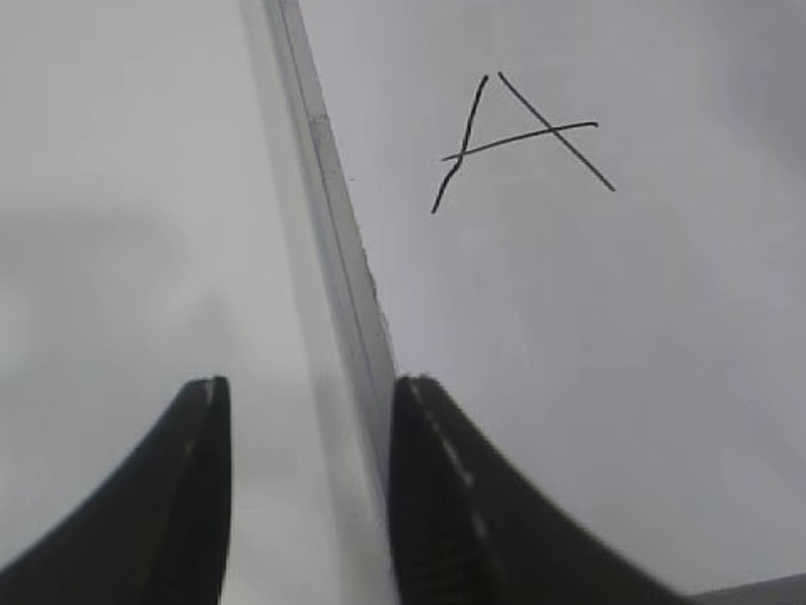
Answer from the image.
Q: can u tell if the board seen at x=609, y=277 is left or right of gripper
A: right
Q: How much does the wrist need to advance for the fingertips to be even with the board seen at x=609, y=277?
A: 0.235m
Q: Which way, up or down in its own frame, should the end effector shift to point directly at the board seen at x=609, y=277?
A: down
